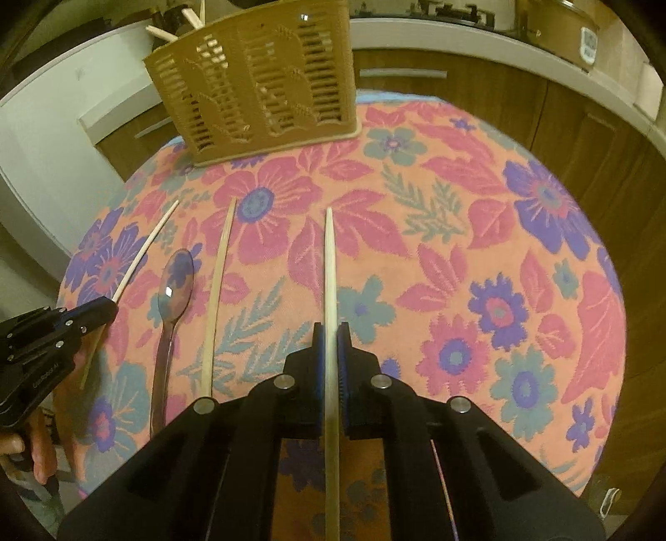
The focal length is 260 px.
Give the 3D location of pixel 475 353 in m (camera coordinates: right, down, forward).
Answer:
(0.075, 0.043, 0.113)

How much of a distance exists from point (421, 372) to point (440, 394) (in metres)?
0.015

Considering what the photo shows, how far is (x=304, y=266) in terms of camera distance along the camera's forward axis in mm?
154

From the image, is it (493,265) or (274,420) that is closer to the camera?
(274,420)

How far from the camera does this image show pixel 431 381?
0.111m

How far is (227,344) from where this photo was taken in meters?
0.134

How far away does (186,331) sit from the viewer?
141 mm

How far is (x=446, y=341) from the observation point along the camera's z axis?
12.0cm

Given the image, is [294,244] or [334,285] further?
[294,244]

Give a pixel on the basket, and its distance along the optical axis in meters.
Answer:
(258, 79), 0.163 meters

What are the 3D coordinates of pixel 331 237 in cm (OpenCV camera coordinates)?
(0.0, -2.1, 16.1)

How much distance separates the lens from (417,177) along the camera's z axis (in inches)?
7.20

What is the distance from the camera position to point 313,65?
157 millimetres

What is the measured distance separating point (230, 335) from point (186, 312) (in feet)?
0.133

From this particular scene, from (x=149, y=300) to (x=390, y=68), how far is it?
43.8 centimetres

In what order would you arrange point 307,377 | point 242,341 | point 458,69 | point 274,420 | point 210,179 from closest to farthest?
point 274,420
point 307,377
point 242,341
point 210,179
point 458,69

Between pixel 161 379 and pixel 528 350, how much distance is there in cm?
21.9

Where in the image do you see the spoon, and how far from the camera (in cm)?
(175, 286), 15.9 cm

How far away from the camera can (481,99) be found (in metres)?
0.324
